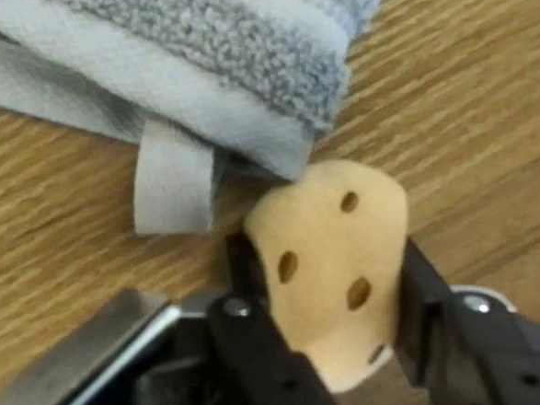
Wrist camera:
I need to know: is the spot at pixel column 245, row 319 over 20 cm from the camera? no
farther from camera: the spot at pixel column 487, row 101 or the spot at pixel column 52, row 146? the spot at pixel column 487, row 101
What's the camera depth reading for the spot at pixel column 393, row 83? 18.5 cm
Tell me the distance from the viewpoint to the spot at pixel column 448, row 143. 19.2 cm
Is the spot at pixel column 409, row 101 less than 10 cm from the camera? no
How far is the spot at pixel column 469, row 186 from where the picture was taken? 19.6 cm
